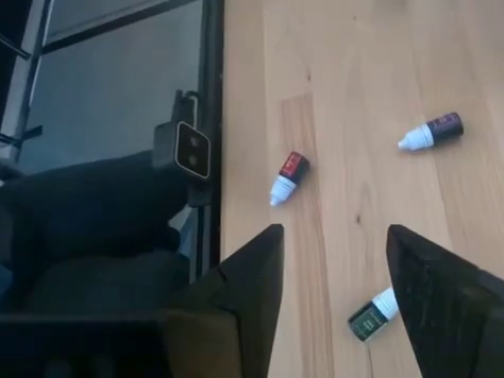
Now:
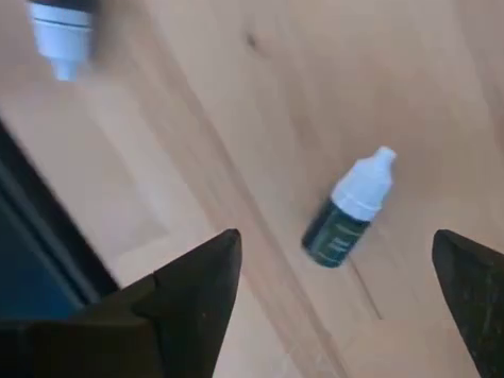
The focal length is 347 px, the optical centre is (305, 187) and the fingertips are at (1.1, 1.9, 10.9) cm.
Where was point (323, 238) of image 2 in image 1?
[362, 318]
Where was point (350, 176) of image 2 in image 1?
[384, 292]
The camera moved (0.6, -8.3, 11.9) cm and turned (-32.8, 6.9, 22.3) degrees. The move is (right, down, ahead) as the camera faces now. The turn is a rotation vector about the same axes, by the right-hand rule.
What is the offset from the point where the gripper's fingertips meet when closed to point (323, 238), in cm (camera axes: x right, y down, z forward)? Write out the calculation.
In image 1: (362, 318)
Lens distortion: small
Without the rotation = (362, 318) rotated by (32.8, -6.9, -22.3) degrees = (324, 95)
Shift in y = 95 − 238 = -143 px
Pixels from centre = 95 − 187 = -92 px
Depth = (focal length × move down − pixels from centre × move ahead) ÷ shift = (347 × (-8.3) − (-92) × 11.9) ÷ (-143) = (-2880.1 − (-1094.8)) ÷ (-143) = -1785.3 ÷ (-143) = 12.5 cm
Right of the camera = (x − centre x) × depth ÷ focal length = (323 − 305) × 12.5 ÷ 347 = 0.6 cm
Down from the camera = (y − centre y) × depth ÷ focal length = (238 − 187) × 12.5 ÷ 347 = 1.8 cm
From the fingertips = (right, down, depth) − fingertips = (0.6, 1.8, 12.5) − (1.1, 1.9, 10.9) = (-0.5, -0.1, 1.6) cm
Between the fingers? maybe
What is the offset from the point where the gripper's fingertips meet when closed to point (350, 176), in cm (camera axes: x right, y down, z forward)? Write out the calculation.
In image 1: (384, 292)
Lens distortion: small
Without the rotation = (384, 292) rotated by (32.8, -6.9, -22.3) degrees = (336, 62)
Shift in y = 62 − 176 = -114 px
Pixels from centre = 62 − 187 = -125 px
Depth = (focal length × move down − pixels from centre × move ahead) ÷ shift = (347 × (-8.3) − (-125) × 11.9) ÷ (-114) = (-2880.1 − (-1487.5)) ÷ (-114) = -1392.6 ÷ (-114) = 12.2 cm
Right of the camera = (x − centre x) × depth ÷ focal length = (350 − 305) × 12.2 ÷ 347 = 1.6 cm
Down from the camera = (y − centre y) × depth ÷ focal length = (176 − 187) × 12.2 ÷ 347 = -0.4 cm
From the fingertips = (right, down, depth) − fingertips = (1.6, -0.4, 12.2) − (1.1, 1.9, 10.9) = (0.5, -2.3, 1.3) cm
Between the fingers? no
